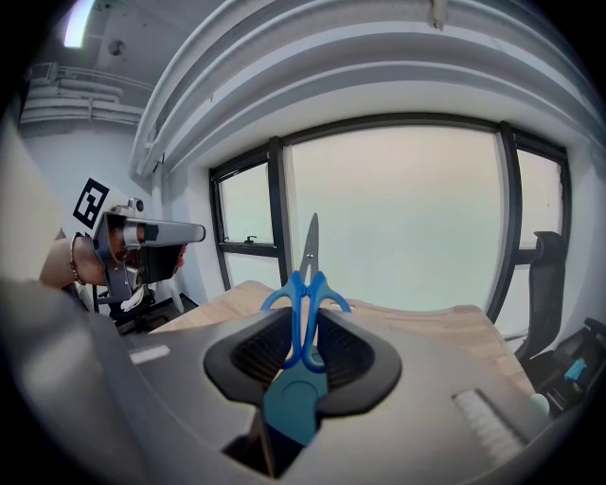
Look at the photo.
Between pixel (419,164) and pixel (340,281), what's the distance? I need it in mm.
981 mm
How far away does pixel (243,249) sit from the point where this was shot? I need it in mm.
1354 mm
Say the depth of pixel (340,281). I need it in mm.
1062 mm
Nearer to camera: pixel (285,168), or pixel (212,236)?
Pixel (285,168)
